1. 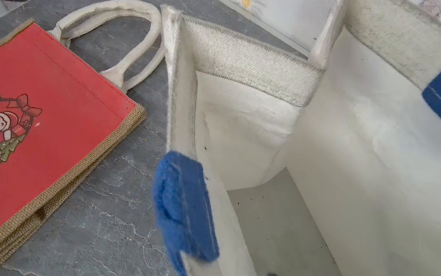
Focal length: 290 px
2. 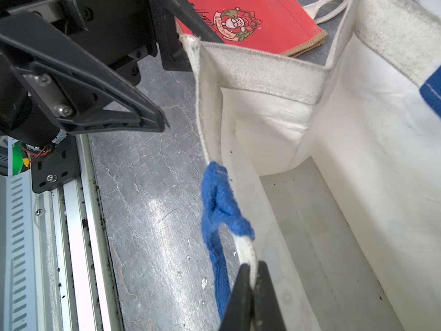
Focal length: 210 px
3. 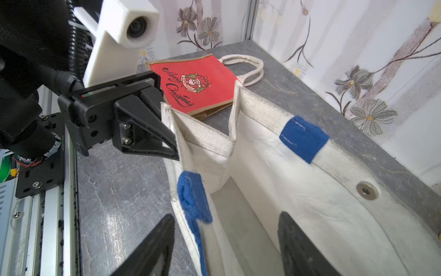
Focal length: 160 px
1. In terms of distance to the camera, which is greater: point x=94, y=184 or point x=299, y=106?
Point x=299, y=106 is deeper.
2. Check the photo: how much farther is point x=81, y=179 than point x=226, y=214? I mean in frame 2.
About 295 mm.
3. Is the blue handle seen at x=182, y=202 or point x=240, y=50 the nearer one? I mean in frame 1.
The blue handle seen at x=182, y=202.
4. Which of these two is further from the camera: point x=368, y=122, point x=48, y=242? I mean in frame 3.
I think point x=368, y=122.
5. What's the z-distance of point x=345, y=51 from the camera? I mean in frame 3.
About 464 mm.
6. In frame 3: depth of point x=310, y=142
About 145 mm.
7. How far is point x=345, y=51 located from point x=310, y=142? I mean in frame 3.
About 496 mm.
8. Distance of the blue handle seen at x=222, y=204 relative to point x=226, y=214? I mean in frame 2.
I'd say 5 mm.
